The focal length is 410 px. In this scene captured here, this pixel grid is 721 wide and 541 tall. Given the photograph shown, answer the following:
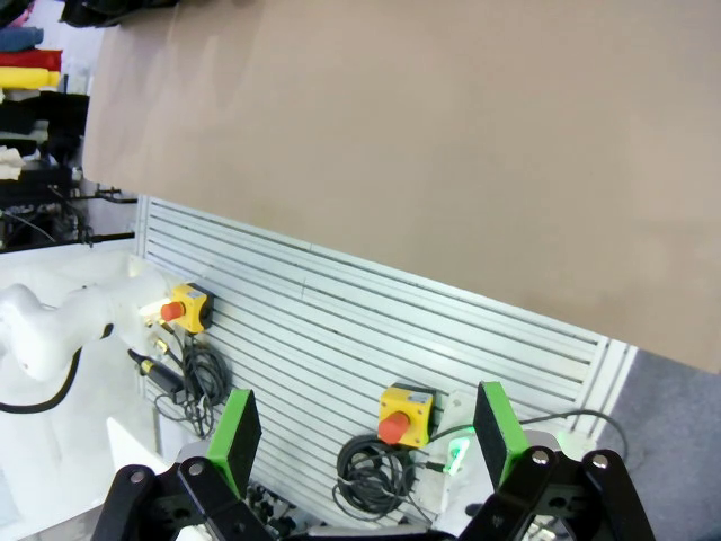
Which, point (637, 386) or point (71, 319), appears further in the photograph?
point (637, 386)

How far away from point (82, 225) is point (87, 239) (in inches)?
77.61

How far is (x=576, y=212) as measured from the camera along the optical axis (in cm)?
36.6

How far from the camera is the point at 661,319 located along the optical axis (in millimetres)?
338

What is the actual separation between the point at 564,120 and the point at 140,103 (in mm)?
705

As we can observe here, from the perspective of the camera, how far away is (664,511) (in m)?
1.052

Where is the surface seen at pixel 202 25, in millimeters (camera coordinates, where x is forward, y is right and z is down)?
(547, -258, -417)

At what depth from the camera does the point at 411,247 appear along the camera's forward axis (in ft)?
1.494

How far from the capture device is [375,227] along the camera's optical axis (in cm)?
47.1

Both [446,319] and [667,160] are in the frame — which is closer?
[667,160]

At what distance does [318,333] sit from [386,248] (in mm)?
286

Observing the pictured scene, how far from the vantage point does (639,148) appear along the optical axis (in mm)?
322

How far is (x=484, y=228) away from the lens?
41.3 centimetres

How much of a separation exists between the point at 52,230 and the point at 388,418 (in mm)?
3456

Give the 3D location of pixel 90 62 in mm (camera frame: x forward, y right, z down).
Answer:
(2217, -1954, -1578)

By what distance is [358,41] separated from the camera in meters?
0.437

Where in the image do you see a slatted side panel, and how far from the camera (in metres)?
[372,327], 0.651 metres

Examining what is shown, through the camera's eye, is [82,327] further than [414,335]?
Yes
